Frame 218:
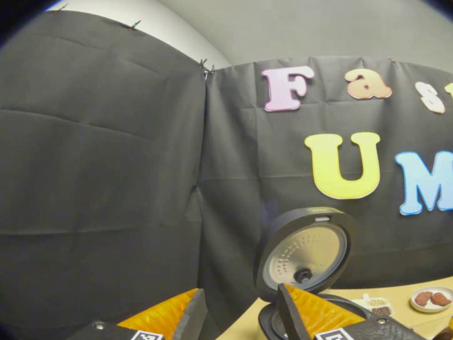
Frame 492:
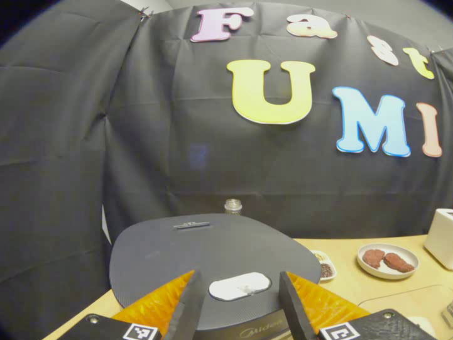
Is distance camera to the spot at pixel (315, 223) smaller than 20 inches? No
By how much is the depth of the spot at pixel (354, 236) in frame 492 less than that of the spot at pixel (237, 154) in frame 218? 12.3 inches
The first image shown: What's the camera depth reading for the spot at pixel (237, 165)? 37.8 inches
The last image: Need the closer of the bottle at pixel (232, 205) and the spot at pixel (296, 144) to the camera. The bottle at pixel (232, 205)
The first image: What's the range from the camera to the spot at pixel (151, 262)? 27.0 inches
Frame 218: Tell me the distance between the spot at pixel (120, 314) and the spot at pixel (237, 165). 35.9 inches
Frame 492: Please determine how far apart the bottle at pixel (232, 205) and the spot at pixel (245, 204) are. 11.3 inches
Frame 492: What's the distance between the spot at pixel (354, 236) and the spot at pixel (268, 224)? 15.2 inches
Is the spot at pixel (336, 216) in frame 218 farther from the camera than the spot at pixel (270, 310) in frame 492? Yes
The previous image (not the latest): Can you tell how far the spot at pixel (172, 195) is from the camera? 34.1 inches
